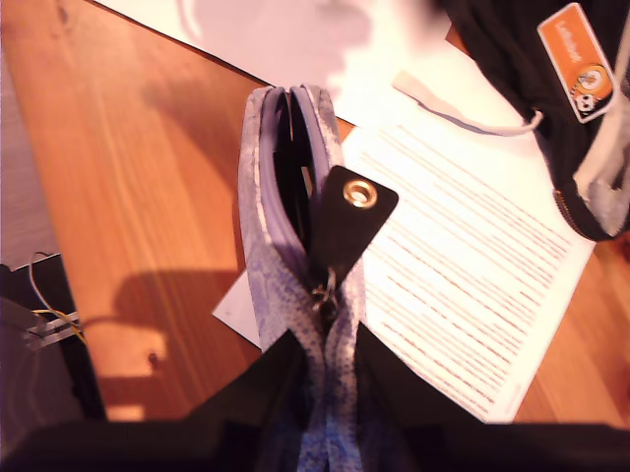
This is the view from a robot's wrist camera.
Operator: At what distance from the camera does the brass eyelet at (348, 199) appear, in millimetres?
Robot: 123 millimetres
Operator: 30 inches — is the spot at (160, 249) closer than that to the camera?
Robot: yes
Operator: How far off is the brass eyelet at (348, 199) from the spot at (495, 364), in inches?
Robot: 9.8 inches
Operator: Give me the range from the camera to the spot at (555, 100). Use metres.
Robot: 0.371 metres
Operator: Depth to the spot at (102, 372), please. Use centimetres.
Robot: 27.5 centimetres
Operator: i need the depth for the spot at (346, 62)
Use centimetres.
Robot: 36.6 centimetres
